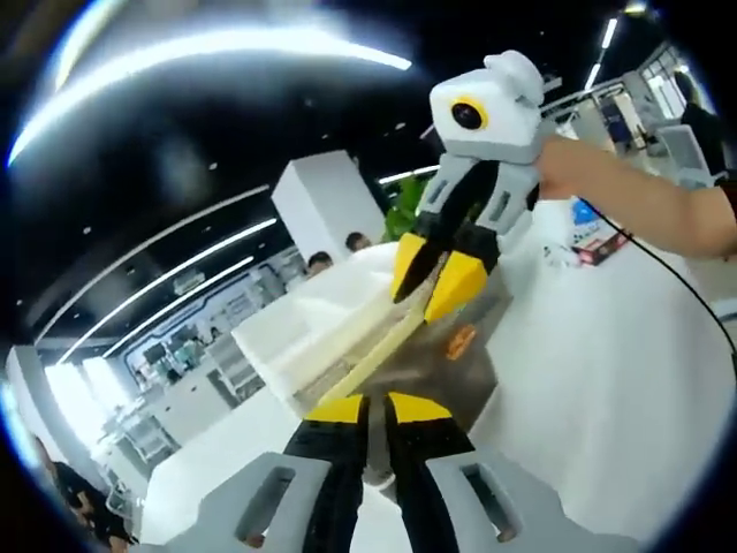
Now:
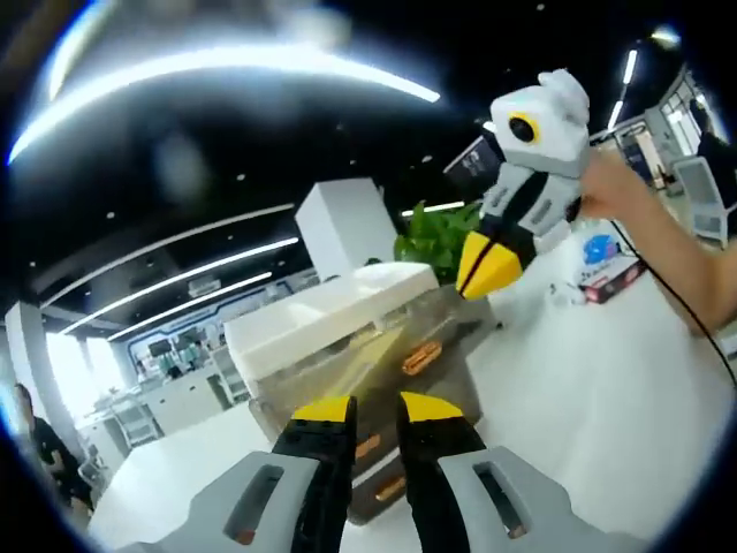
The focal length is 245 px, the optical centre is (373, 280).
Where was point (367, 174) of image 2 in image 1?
[341, 147]
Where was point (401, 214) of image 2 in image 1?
[378, 182]
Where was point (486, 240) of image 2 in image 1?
moved
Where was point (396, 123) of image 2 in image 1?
[367, 94]
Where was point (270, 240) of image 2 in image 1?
[248, 224]
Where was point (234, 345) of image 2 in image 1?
[259, 362]
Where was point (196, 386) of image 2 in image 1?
[197, 386]
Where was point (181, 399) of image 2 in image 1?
[185, 402]
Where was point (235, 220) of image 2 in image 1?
[213, 210]
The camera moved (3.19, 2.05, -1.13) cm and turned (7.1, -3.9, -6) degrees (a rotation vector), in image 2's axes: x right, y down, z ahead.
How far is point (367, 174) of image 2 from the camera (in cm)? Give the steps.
Same point in image 1: (341, 147)
Lens distortion: too large to triangulate
Depth ≈ 370.2 cm
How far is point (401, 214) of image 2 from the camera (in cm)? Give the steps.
Same point in image 1: (378, 182)
Lens distortion: small
Corrected for the turn = (378, 182) rotated by (-7.1, 3.9, 6) degrees = (403, 217)
Shift in y = 217 - 214 = 3 px, too small to triangulate
Depth ≈ 398.5 cm
